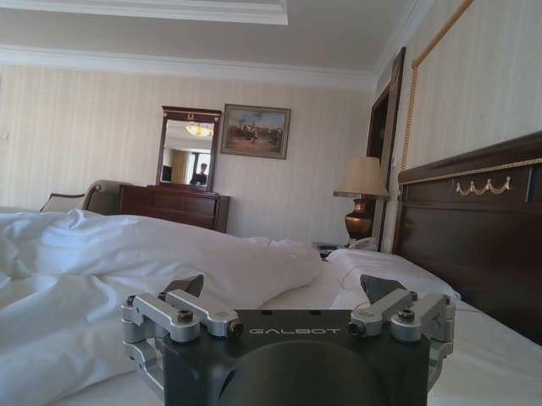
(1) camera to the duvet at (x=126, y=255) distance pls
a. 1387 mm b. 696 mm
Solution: b. 696 mm
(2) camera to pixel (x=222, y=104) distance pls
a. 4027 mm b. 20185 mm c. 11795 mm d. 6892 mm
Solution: a. 4027 mm
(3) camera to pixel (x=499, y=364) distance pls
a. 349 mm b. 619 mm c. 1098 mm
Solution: b. 619 mm
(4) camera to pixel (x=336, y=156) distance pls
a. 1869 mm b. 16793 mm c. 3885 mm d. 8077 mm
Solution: c. 3885 mm
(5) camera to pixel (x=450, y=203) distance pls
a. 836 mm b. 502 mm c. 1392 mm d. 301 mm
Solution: c. 1392 mm
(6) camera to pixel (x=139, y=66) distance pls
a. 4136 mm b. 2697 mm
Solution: a. 4136 mm
